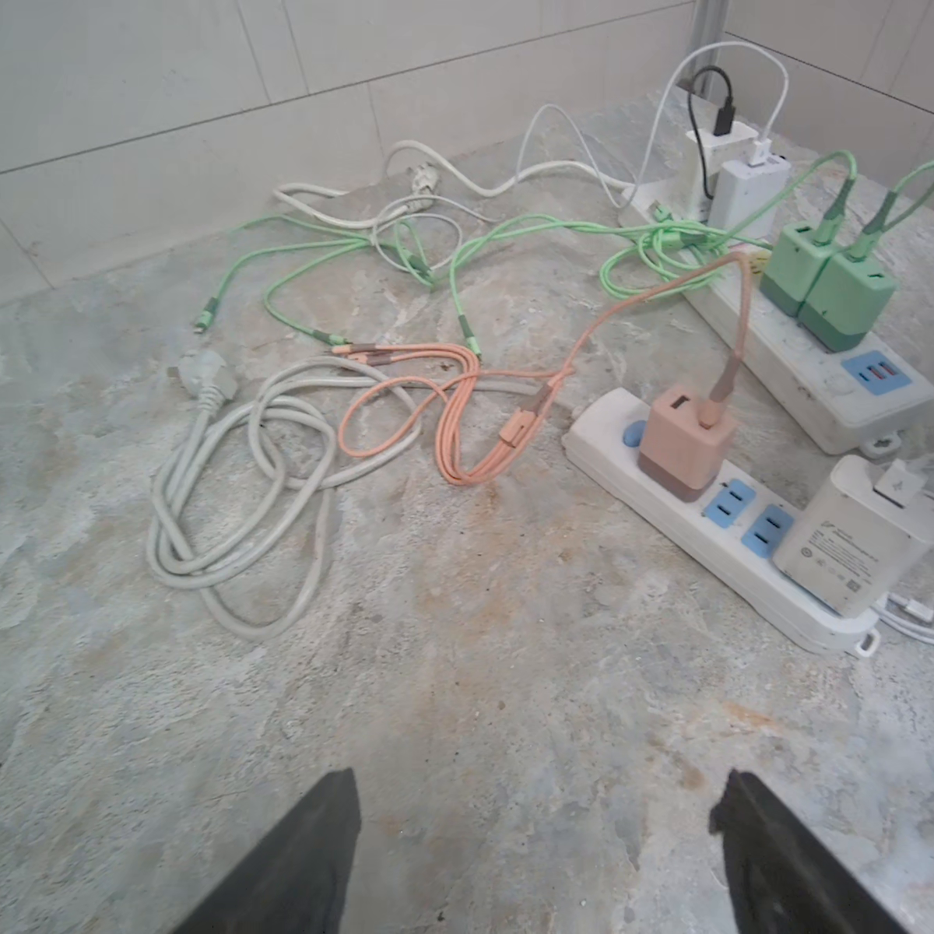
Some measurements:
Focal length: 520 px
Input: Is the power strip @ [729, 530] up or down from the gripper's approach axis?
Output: Down.
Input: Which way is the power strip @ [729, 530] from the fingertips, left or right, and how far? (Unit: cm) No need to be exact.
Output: Right 10 cm.
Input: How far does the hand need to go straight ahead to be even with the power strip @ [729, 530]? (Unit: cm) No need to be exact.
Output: 18 cm.
